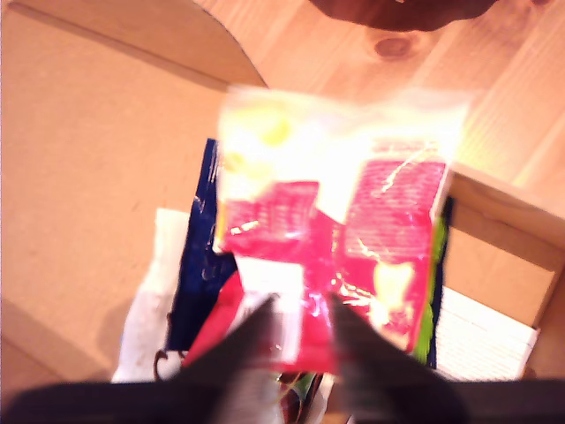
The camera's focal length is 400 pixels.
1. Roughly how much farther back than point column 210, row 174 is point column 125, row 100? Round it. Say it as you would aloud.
nine centimetres
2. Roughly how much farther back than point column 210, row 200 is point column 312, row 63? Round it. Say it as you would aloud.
eight centimetres
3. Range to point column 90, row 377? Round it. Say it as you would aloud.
twenty-eight centimetres
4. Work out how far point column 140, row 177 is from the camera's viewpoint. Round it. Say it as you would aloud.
twenty-eight centimetres
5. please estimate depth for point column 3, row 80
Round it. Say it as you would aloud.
thirty centimetres
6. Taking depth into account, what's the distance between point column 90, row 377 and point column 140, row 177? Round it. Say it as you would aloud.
fourteen centimetres
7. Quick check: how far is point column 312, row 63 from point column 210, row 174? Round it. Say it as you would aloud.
thirteen centimetres
